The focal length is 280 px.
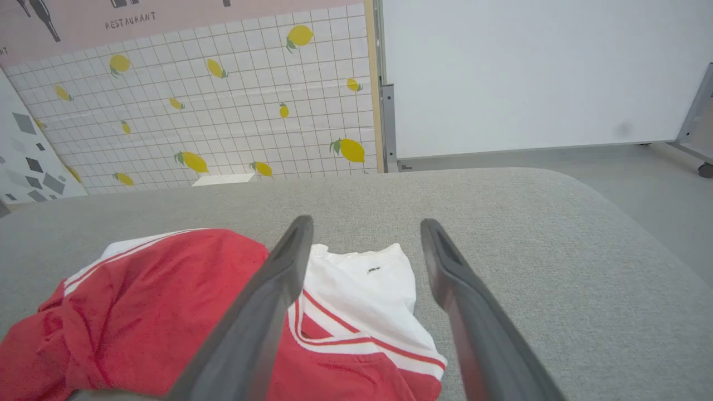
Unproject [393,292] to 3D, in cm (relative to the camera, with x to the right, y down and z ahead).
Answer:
(3.0, 7.8, 22.8)

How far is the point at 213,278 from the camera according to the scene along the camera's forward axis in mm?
233

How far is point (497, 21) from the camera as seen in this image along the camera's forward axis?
2.848 feet

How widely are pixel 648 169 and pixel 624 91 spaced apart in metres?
0.362

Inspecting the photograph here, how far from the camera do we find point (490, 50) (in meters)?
0.914

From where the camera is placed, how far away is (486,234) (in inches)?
11.90

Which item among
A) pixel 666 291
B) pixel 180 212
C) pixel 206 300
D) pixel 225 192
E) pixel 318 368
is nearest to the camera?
pixel 318 368

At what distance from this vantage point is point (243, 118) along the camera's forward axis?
903 millimetres

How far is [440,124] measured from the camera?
1061 millimetres

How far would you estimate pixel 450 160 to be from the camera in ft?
3.744

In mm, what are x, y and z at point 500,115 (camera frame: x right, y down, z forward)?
(537, -314, 1029)

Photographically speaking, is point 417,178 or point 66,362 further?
point 417,178

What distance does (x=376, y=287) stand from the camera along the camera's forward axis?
23.4 cm

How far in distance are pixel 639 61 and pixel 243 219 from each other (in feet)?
4.369

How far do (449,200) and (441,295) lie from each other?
0.295m

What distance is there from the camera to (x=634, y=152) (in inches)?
46.28

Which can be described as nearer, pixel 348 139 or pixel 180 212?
pixel 180 212

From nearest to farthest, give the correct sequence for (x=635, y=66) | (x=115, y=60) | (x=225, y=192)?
(x=225, y=192)
(x=115, y=60)
(x=635, y=66)

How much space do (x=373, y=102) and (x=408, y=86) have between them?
0.731 ft

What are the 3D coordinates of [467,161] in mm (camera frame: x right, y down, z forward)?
(454, -155, 1141)

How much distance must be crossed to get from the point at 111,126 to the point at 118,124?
30 millimetres

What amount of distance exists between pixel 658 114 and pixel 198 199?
1520 mm

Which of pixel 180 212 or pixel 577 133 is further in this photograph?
pixel 577 133
